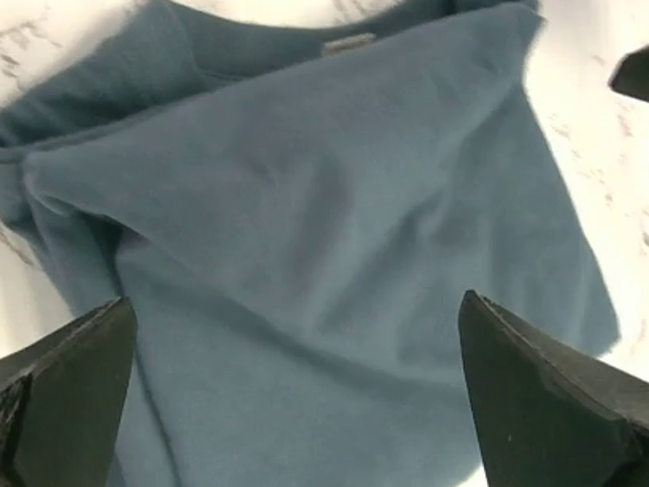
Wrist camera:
The straight-line distance between the blue t-shirt near (x=308, y=203) and the spot at (x=221, y=7) is 8.8 centimetres.
The blue t-shirt near (x=308, y=203) appears at a camera distance of 20.5 centimetres.
The distance from the spot at (x=219, y=346) to the spot at (x=191, y=149) is 6.9 centimetres.
The distance from the camera to the spot at (x=191, y=149) comes out to 19.0 centimetres.
Between the spot at (x=186, y=3) and the spot at (x=586, y=54), the distance is 25.4 centimetres.
In camera coordinates, the spot at (x=221, y=7) has a depth of 23.3 centimetres.
